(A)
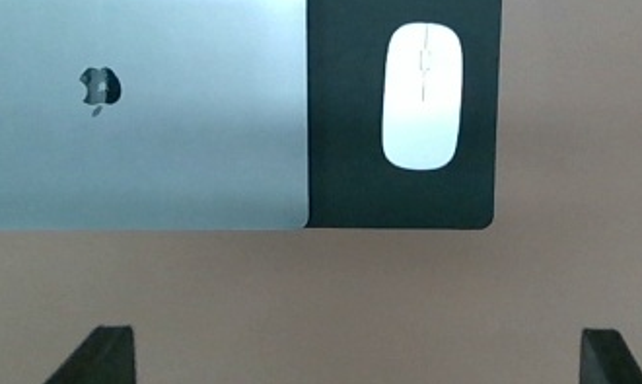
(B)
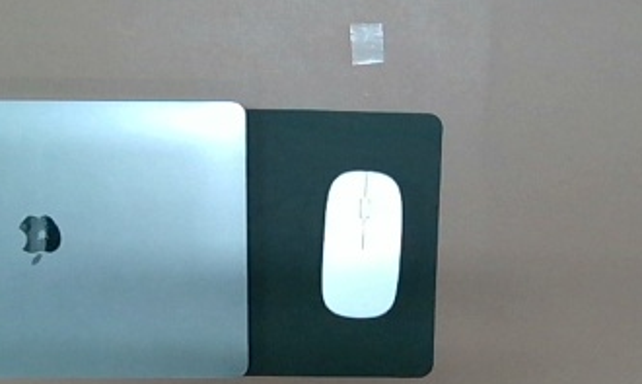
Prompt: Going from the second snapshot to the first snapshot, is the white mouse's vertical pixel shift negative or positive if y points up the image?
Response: positive

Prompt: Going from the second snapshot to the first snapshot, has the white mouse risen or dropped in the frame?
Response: risen

